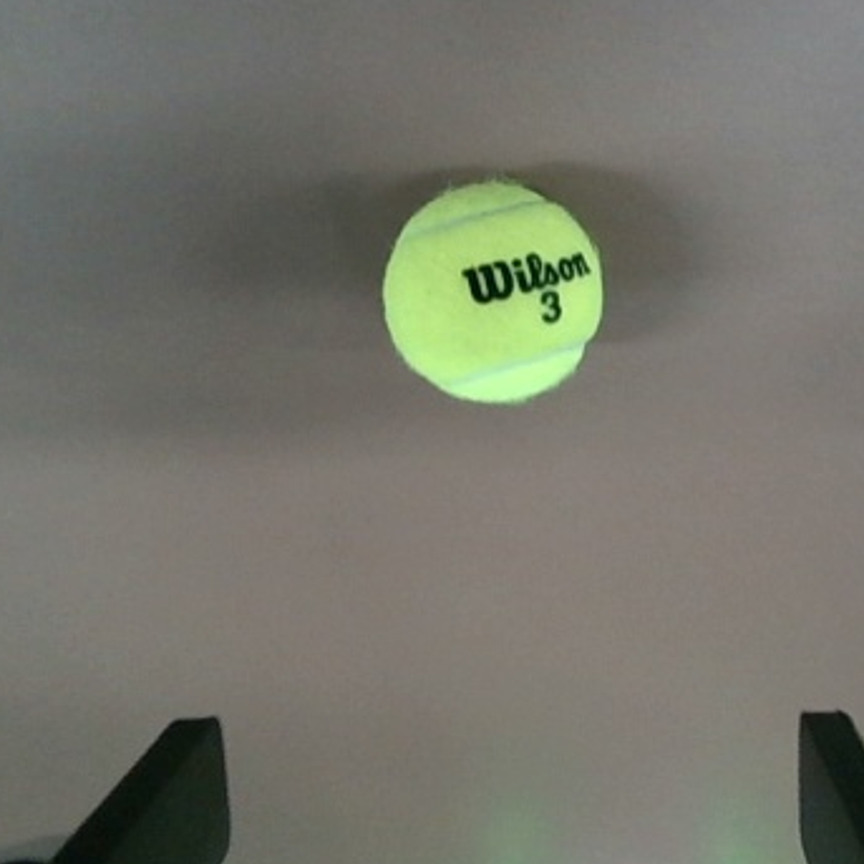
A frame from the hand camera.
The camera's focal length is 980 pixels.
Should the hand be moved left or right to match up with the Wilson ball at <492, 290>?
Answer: Left.
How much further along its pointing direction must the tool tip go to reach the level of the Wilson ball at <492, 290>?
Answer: Roughly 122 mm.
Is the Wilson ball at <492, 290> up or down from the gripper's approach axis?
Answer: Up.
